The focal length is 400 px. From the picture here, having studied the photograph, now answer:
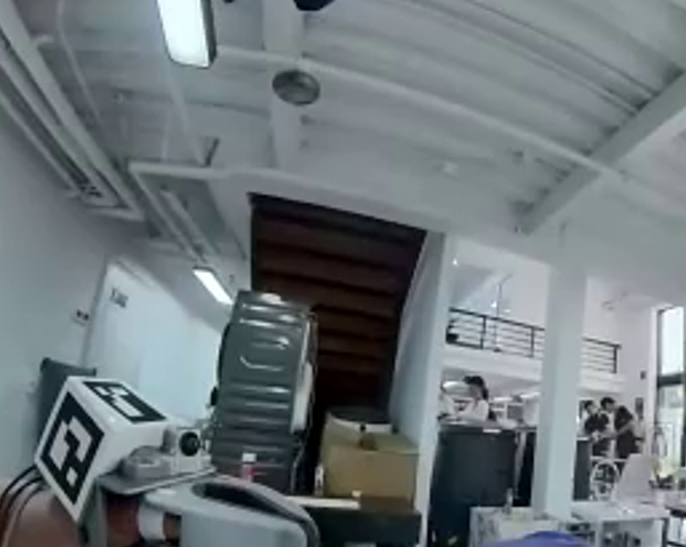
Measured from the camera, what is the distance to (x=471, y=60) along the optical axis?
1839 millimetres

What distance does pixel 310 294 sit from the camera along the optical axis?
3663 mm

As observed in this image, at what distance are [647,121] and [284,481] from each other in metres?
2.84

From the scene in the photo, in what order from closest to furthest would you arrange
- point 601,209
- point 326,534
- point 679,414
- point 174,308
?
point 326,534 < point 601,209 < point 679,414 < point 174,308

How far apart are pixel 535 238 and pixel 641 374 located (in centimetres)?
275.4

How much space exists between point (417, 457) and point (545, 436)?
91.4 cm

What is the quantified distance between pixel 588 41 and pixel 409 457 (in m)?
2.38

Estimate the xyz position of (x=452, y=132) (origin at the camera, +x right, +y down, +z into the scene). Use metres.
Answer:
(0.568, -0.827, 2.314)

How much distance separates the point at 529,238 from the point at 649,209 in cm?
88.9

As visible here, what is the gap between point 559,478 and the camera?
216.6cm

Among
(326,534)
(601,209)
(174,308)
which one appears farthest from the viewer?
(174,308)

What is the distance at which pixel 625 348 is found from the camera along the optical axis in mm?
4129

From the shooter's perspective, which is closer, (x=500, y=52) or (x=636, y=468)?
(x=500, y=52)

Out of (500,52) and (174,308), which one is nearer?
(500,52)

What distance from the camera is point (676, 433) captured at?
132.03 inches

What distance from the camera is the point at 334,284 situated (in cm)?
367.1

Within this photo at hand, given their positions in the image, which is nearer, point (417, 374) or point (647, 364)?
point (417, 374)

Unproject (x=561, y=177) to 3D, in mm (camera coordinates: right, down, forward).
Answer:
(1297, -674, 2329)

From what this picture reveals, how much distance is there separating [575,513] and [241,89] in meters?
3.37

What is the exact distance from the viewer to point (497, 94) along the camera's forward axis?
196.4 cm

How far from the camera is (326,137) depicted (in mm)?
2672

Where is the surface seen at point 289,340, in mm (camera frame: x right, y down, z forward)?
(-348, 413, 2722)

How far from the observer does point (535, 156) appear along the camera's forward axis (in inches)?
88.74
